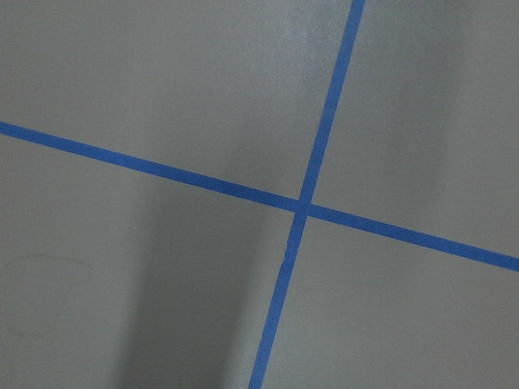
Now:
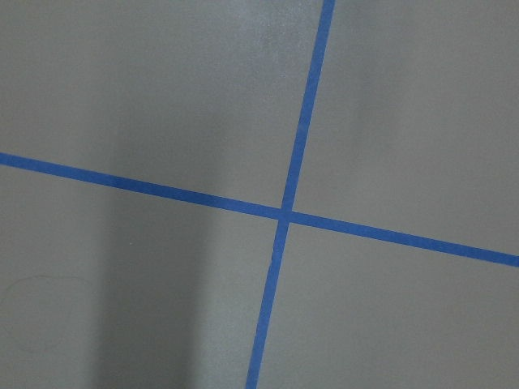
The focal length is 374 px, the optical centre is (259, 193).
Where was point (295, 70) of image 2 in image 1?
[323, 50]
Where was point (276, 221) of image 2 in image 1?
[292, 214]
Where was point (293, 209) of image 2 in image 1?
[313, 202]
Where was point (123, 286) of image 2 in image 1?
[123, 273]
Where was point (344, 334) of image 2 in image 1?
[363, 349]
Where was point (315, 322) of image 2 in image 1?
[331, 332]
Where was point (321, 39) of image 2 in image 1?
[354, 18]
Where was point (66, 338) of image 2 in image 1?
[60, 324]
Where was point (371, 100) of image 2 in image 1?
[406, 86]
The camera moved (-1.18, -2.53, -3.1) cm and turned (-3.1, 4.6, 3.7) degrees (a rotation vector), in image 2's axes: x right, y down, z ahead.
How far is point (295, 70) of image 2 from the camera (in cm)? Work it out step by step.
Same point in image 1: (323, 50)
Lens distortion: small
Corrected for the turn = (323, 50) rotated by (3.1, -4.6, -3.7) degrees = (283, 25)
Disparity in y = 25 - 70 = -45 px
Pixels from centre = 25 - 193 = -168 px
Depth = (focal length * move down - pixels from centre * move ahead) / disparity = (374 * (-2.53) - (-168) * (-3.1)) / (-45) = (-946.22 - 520.8) / (-45) = -1467.02 / (-45) = 32.6 cm
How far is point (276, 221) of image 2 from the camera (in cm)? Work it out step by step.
Same point in image 1: (292, 214)
Lens distortion: small
Corrected for the turn = (292, 214) rotated by (3.1, -4.6, -3.7) degrees = (263, 193)
Disparity in y = 193 - 221 = -28 px
Pixels from centre = 193 - 193 = 0 px
Depth = (focal length * move down - pixels from centre * move ahead) / disparity = (374 * (-2.53) - 0 * (-3.1)) / (-28) = (-946.22 - 0) / (-28) = -946.22 / (-28) = 33.8 cm
